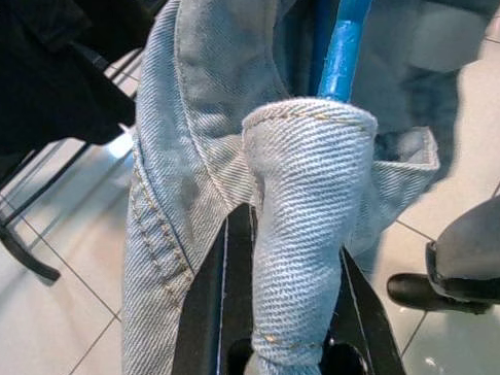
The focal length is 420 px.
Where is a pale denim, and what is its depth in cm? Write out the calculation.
Pixel: (229, 138)
Edges: (135, 146), (435, 170)
Size in the image = √((435 − 135)² + (170 − 146)²) = 301 px
Actual size ≈ 9.0 cm
Distance from the camera = focal length × actual size ÷ size in the image = 420 × 9.0 ÷ 301 = 12.6 cm
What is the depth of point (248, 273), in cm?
7.5
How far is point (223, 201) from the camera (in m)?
0.115
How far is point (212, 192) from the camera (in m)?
0.118
